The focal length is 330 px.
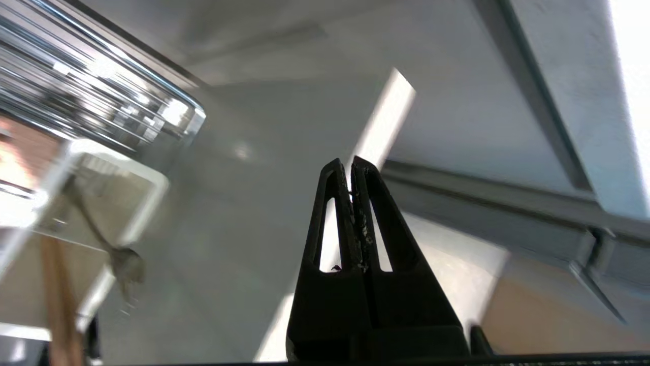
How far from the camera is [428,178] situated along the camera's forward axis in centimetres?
57.1

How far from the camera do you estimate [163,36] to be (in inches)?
20.99

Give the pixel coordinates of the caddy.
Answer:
(152, 186)

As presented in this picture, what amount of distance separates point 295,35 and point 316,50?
0.088 feet

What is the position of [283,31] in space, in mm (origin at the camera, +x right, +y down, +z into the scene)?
(-44, -171, 359)

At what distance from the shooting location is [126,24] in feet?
1.802

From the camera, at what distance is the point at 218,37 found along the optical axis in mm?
447

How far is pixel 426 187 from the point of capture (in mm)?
571

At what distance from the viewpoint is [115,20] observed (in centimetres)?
55.0

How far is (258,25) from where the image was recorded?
1.217 feet

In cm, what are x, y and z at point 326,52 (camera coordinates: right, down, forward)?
(0.3, -14.8, 36.0)

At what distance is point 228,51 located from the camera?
0.481 meters
